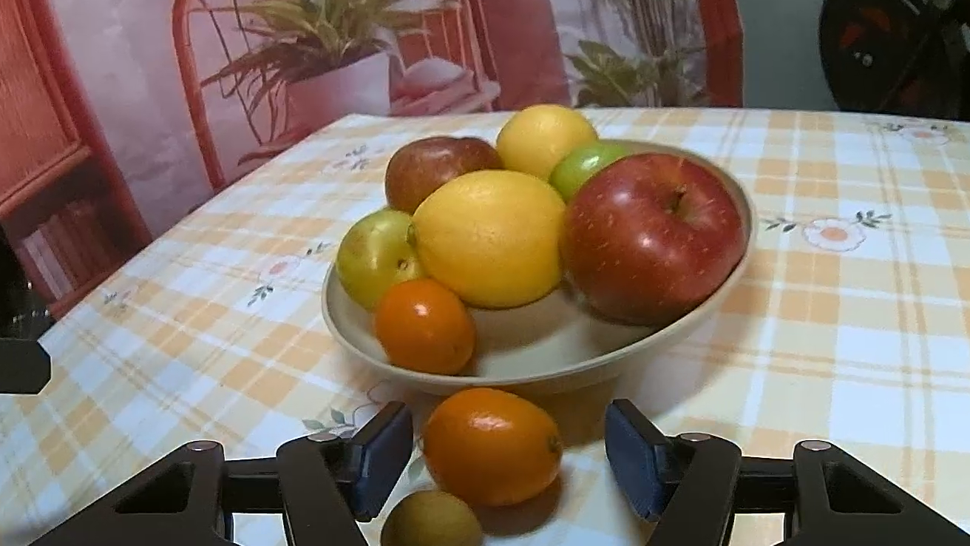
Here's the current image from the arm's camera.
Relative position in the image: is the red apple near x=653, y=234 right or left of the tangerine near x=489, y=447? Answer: right
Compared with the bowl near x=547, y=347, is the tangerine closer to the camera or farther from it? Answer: closer
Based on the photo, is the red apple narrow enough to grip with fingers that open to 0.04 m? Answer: no
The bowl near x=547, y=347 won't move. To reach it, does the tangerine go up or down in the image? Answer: up
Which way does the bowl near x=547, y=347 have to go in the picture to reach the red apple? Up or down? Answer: up
